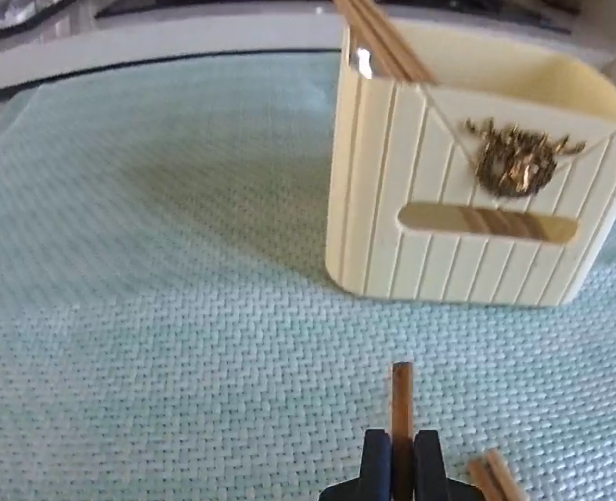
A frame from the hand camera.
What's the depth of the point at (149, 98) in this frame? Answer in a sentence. The depth is 19.2 in.
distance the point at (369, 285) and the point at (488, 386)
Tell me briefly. About 3.2 in apart.
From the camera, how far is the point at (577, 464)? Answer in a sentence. It's about 7.1 in away.
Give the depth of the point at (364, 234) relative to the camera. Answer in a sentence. It's 9.4 in away.
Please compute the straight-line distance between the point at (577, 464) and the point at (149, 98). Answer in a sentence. It's about 19.7 in.
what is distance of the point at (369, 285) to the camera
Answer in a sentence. That's 10.2 in.
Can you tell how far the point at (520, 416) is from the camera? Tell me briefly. Roughly 8.0 in from the viewpoint.
